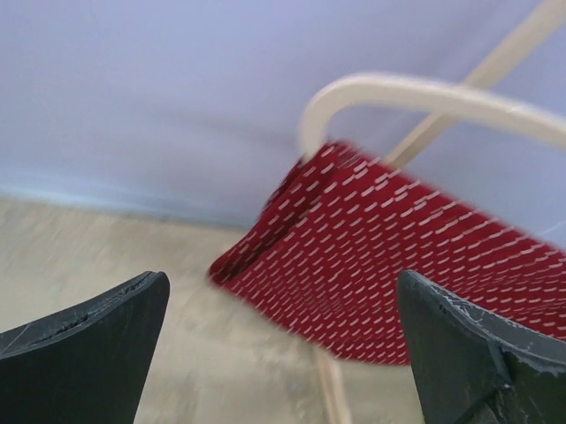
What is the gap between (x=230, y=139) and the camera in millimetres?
494

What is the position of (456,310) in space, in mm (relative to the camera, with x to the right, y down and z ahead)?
(46, 26, 97)

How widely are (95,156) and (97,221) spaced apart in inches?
3.65

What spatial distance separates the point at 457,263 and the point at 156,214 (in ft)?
1.43

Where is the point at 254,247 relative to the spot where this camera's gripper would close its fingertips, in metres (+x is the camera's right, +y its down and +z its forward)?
(-0.023, 0.003, 0.165)

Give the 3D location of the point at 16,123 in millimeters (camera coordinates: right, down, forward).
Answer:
(-307, -102, 450)

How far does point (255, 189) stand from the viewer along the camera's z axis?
58.6 centimetres

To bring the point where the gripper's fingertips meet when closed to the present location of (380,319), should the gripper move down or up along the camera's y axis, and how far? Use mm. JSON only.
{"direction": "down", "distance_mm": 83}

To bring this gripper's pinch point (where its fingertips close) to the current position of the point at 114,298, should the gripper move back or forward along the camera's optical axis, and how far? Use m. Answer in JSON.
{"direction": "back", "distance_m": 0.037}

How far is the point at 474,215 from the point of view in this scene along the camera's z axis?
28.1cm

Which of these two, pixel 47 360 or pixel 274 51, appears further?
pixel 274 51

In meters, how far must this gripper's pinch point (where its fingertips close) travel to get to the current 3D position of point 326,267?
0.19

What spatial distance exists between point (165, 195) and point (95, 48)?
25.1 cm

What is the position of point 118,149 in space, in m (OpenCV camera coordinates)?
(-0.210, -0.080, 0.497)

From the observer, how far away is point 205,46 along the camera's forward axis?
37.3cm

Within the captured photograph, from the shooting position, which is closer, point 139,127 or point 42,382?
point 42,382

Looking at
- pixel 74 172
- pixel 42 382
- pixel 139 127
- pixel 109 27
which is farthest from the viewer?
pixel 74 172

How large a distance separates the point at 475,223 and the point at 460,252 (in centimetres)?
3.1

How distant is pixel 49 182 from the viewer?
534mm

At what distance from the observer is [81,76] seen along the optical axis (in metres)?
0.40

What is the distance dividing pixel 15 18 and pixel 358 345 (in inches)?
18.05

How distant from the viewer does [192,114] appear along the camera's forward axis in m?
0.45

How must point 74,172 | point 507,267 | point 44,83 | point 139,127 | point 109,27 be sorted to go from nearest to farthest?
1. point 507,267
2. point 109,27
3. point 44,83
4. point 139,127
5. point 74,172

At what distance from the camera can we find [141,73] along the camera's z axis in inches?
15.66

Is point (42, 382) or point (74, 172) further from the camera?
point (74, 172)

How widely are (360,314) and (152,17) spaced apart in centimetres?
34.0

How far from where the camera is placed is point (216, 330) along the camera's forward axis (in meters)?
0.53
